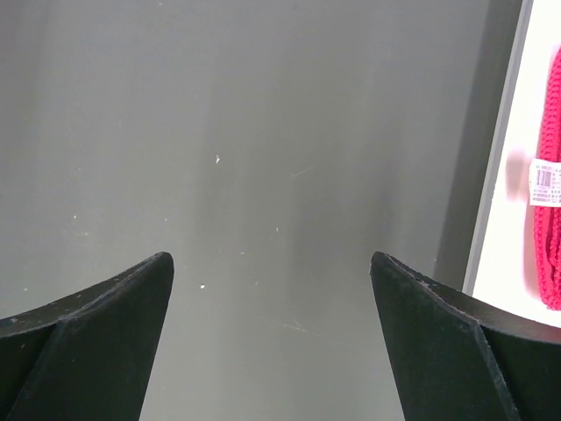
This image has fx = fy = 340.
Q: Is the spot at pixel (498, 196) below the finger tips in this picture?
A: no
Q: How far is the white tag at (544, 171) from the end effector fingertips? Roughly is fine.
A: approx 16 centimetres
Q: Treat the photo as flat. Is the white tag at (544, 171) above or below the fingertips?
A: above
